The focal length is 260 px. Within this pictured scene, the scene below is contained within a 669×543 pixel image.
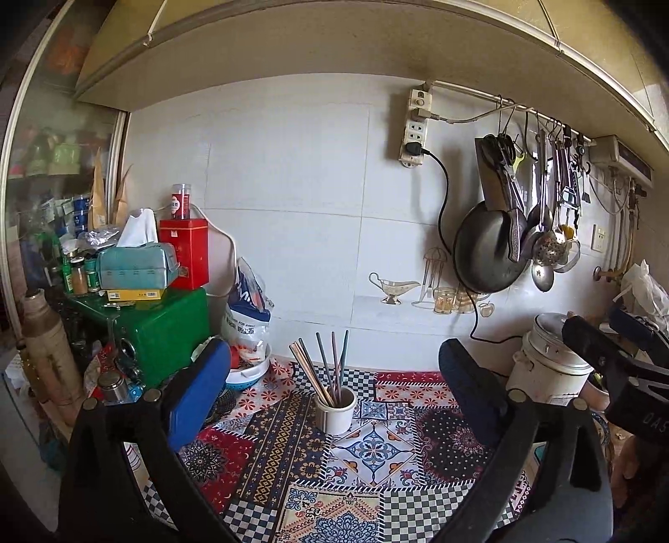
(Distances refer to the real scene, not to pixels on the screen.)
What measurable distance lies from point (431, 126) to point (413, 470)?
31.48 inches

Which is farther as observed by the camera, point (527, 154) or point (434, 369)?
point (434, 369)

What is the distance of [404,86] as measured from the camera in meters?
0.526

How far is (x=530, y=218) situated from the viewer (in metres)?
0.511

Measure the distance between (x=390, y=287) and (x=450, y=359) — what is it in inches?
22.25

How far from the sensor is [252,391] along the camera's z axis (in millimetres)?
611

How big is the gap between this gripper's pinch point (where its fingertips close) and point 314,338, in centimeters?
61.2

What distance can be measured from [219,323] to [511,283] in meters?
0.845

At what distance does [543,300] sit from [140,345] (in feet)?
3.560

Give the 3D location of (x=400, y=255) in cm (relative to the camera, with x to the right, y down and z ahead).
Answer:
(16.5, -3.4, 63.4)

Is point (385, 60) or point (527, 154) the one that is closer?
point (385, 60)

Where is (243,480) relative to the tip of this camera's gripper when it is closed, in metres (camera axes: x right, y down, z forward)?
(-0.177, 0.373, 0.217)

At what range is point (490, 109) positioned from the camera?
498mm

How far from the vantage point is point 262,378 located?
2.193ft

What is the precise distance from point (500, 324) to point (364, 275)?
17.48 inches

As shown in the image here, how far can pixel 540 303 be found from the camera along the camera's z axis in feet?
2.006

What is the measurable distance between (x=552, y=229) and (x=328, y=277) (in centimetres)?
61.2

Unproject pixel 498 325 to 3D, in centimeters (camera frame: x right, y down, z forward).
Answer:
(48.6, 16.8, 64.4)

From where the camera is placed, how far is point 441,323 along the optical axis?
0.663m

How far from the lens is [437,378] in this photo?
2.261 ft

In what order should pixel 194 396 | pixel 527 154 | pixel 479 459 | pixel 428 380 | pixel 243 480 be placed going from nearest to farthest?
pixel 194 396
pixel 243 480
pixel 479 459
pixel 527 154
pixel 428 380

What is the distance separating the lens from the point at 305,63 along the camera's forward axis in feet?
1.596

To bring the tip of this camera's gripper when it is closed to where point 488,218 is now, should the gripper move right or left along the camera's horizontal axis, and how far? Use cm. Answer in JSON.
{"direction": "right", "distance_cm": 34.5}

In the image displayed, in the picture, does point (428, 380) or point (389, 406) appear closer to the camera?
point (389, 406)

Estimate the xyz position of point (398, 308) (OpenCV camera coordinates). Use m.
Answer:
(0.169, 0.105, 0.667)

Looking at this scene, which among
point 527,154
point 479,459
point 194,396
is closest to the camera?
point 194,396

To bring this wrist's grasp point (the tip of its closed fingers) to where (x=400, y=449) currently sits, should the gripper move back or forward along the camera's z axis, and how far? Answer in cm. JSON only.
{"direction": "forward", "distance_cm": 33.2}
